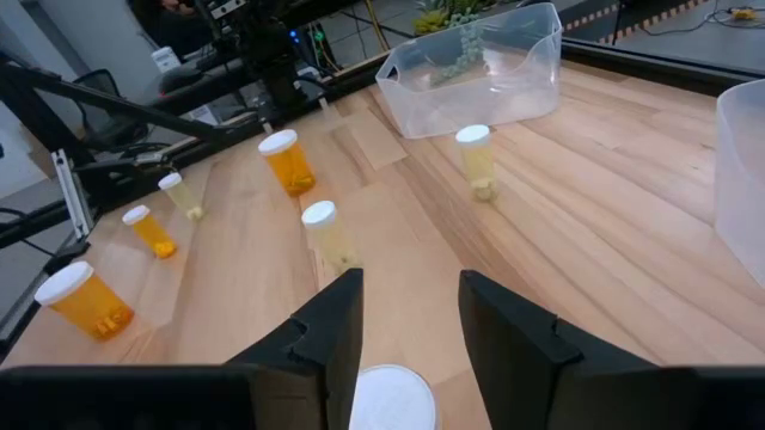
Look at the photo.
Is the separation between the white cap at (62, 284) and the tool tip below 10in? No
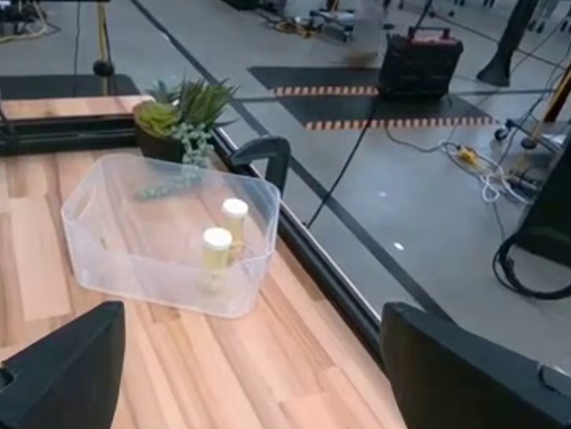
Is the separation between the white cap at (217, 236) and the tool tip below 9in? No
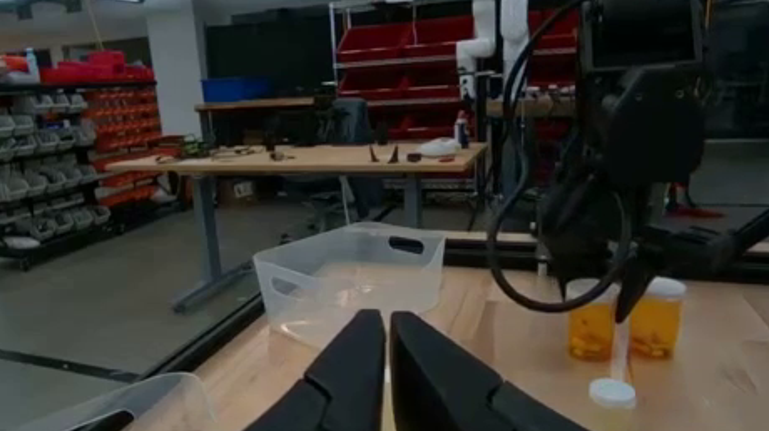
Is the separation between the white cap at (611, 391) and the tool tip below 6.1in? No
